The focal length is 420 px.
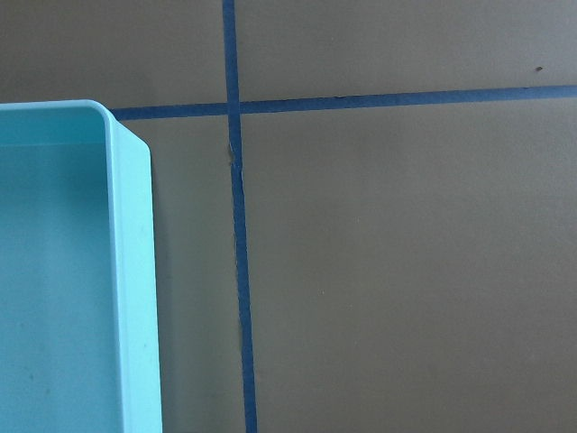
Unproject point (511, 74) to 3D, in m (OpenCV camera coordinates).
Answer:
(0.189, -0.120, 0.354)

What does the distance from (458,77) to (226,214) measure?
0.749ft

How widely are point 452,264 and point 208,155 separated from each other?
0.228 metres

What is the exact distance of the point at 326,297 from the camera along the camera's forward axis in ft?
1.178

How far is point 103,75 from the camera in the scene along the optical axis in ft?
1.147

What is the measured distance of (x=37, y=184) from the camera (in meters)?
0.345

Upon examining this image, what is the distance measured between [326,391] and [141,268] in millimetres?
190

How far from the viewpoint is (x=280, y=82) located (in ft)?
1.154

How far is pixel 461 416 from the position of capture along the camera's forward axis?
0.364 meters

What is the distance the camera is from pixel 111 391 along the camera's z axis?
1.150 ft

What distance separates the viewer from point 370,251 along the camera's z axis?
35.8 centimetres

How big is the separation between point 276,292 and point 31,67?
281 millimetres

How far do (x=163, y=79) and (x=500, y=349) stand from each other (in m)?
0.370

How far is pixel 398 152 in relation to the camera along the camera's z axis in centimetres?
35.5

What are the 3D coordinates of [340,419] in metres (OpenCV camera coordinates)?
(0.044, 0.178, 0.363)

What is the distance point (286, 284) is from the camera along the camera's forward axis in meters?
0.358

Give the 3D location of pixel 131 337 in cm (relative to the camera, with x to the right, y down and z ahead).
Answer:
(-10.6, 8.2, 27.9)

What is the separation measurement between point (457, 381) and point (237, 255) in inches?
8.67
